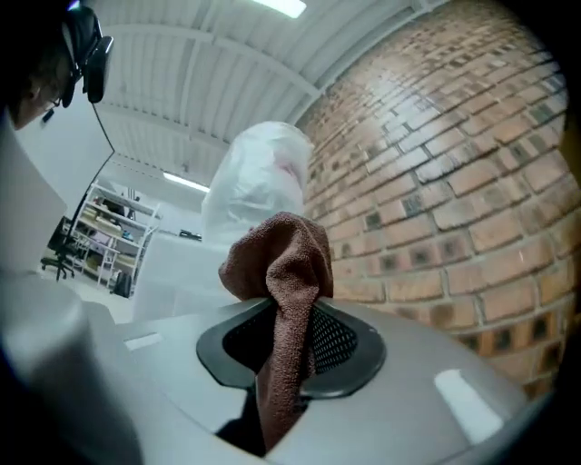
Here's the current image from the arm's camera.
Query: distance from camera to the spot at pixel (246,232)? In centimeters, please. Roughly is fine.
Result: 24 cm
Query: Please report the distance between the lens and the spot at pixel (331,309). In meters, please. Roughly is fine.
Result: 0.08 m
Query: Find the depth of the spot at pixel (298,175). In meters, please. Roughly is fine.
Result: 0.34 m
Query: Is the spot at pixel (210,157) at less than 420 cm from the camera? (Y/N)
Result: Y
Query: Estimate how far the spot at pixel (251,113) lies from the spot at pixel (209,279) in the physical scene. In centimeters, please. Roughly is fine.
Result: 235 cm
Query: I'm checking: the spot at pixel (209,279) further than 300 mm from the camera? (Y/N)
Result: N
